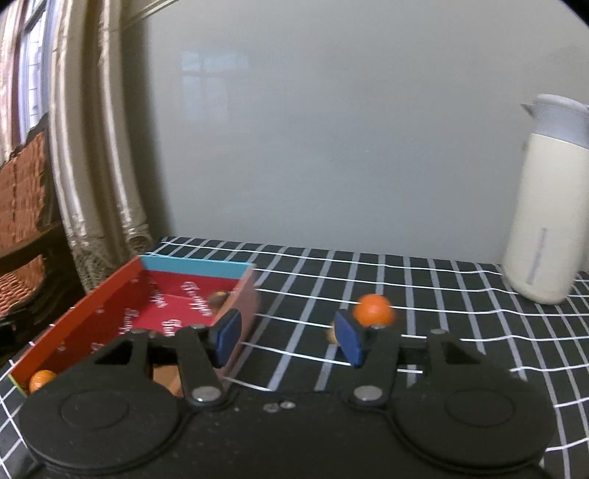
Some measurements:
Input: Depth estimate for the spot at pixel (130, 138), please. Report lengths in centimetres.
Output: I'd estimate 52.1 centimetres.
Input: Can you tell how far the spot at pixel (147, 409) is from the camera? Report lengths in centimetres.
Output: 4.7 centimetres or so.
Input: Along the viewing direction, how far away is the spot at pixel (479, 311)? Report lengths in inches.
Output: It's 10.1 inches away.
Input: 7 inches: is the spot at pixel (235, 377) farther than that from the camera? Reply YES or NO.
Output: YES
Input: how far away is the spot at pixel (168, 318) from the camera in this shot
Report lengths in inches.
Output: 11.5 inches or so.
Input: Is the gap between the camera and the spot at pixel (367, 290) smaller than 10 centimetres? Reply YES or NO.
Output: NO
